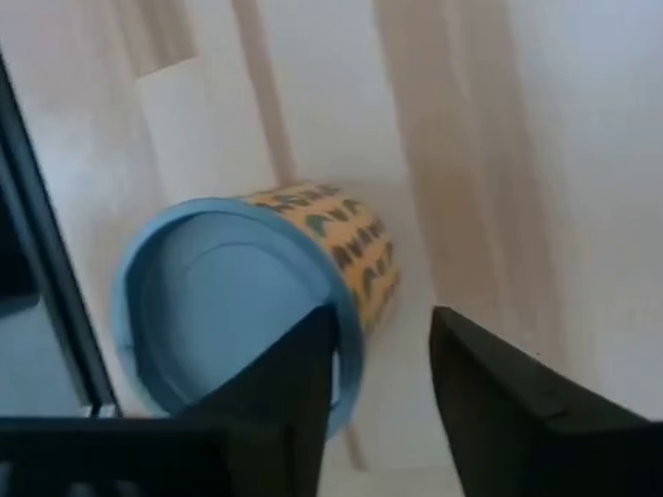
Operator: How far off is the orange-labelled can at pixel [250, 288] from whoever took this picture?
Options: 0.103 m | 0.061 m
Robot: 0.103 m
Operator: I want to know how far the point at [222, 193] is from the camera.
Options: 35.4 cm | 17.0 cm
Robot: 17.0 cm
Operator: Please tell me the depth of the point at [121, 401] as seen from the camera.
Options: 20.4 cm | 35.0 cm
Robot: 20.4 cm
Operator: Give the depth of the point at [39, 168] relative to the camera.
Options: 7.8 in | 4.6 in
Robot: 7.8 in
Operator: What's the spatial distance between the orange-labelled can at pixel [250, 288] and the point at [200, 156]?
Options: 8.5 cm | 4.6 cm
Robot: 8.5 cm
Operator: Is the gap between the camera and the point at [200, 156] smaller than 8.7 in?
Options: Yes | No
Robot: Yes
